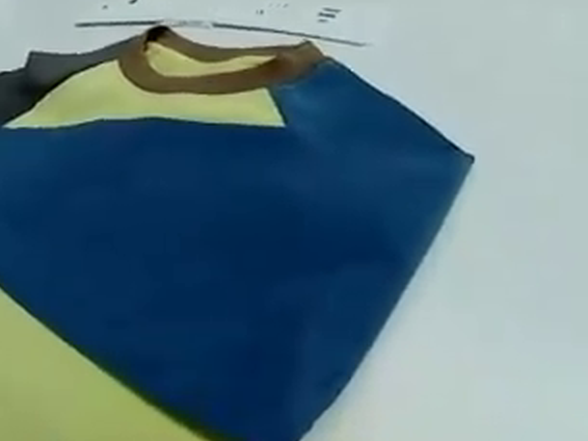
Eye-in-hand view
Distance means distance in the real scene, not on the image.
The Euclidean distance from the spot at pixel (164, 401) to the spot at pixel (477, 35) measures two hundred ninety-four millimetres.
Relative to the camera, the spot at pixel (469, 413) sits at a depth of one hundred seventeen millimetres.
The direct distance between the spot at pixel (311, 20) and the spot at pixel (216, 401) works out to two hundred fifty-six millimetres.
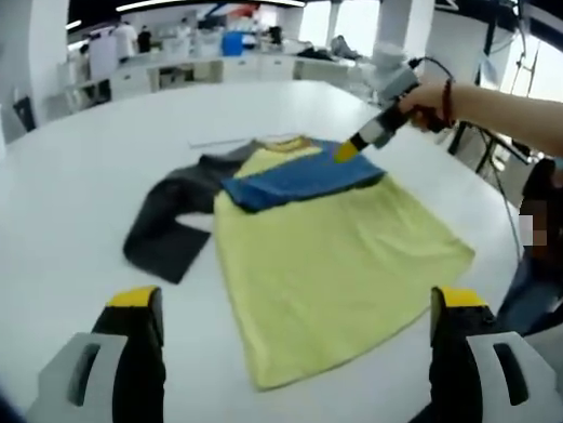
The Euclidean distance from the spot at pixel (330, 134) to the spot at pixel (148, 197) measures four hundred forty-seven millimetres.
Relative to the camera, the spot at pixel (253, 216) sits at a depth of three hundred twenty millimetres.
The direct distance between the spot at pixel (253, 216) and the spot at pixel (281, 76) works out to two thousand four hundred thirteen millimetres.
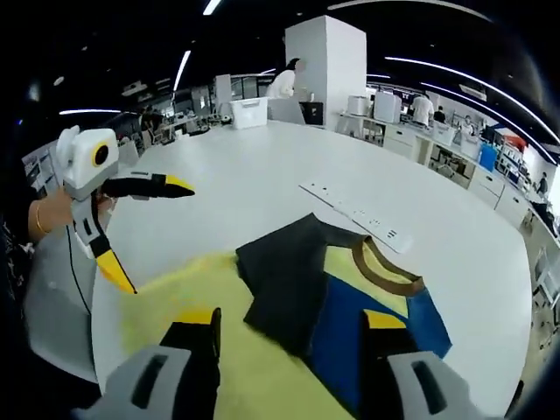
The Euclidean distance from the spot at pixel (315, 129) to the spot at pixel (295, 187) measures eight hundred forty-three millimetres.
Relative to the camera, the spot at pixel (197, 201) sits at a depth of four hundred twenty-two millimetres.
The direct distance between the spot at pixel (197, 201) and the spot at pixel (390, 135) works out to two thousand one hundred ninety-eight millimetres.
